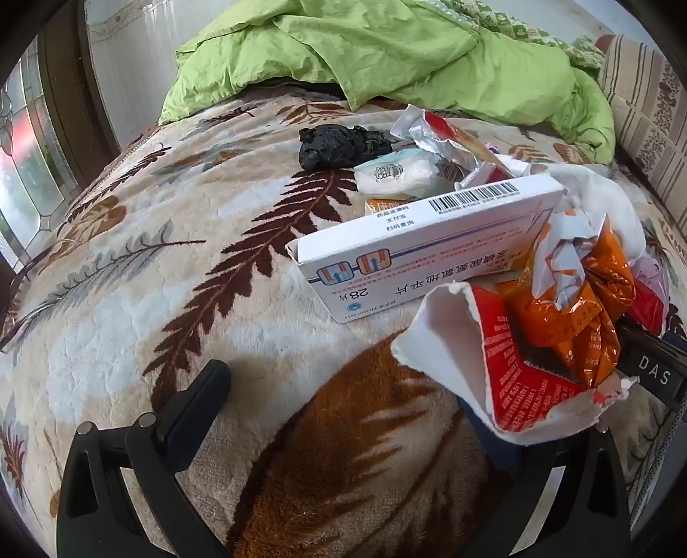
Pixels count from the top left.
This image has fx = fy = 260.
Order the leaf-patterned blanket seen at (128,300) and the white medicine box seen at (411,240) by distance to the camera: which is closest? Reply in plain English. Comparing the leaf-patterned blanket seen at (128,300) with the white medicine box seen at (411,240), the nearer to the camera is the white medicine box.
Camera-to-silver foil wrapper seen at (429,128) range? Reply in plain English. Along the camera's viewing axis, the silver foil wrapper seen at (429,128) is 10.9 centimeters out.
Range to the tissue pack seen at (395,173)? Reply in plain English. The camera is separated from the tissue pack seen at (395,173) by 12.7 centimeters.
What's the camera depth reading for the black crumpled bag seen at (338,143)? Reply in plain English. Looking through the camera, the black crumpled bag seen at (338,143) is about 19.2 centimeters away.
